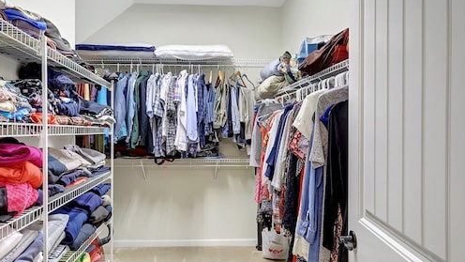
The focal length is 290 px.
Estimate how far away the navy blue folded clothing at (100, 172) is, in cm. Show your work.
Edge pixels: (91, 173), (110, 168)
Real size ~ 13.3 cm
Apparent size = sqrt((110 - 91)**2 + (173 - 168)**2) = 20 px
Depth = focal length * real size / apparent size = 290 * 13.3 / 20 = 192.8 cm
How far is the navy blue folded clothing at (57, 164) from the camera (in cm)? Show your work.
Edge pixels: (48, 155), (67, 171)
Real size ~ 11.8 cm
Apparent size = sqrt((67 - 48)**2 + (171 - 155)**2) = 25 px
Depth = focal length * real size / apparent size = 290 * 11.8 / 25 = 136.9 cm
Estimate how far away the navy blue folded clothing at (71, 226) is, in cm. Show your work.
Edge pixels: (59, 208), (72, 244)
Real size ~ 20.2 cm
Apparent size = sqrt((72 - 59)**2 + (244 - 208)**2) = 38 px
Depth = focal length * real size / apparent size = 290 * 20.2 / 38 = 154.2 cm
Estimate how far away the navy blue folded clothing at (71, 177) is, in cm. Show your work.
Edge pixels: (56, 183), (89, 170)
Real size ~ 18.9 cm
Apparent size = sqrt((89 - 56)**2 + (183 - 170)**2) = 35 px
Depth = focal length * real size / apparent size = 290 * 18.9 / 35 = 156.6 cm
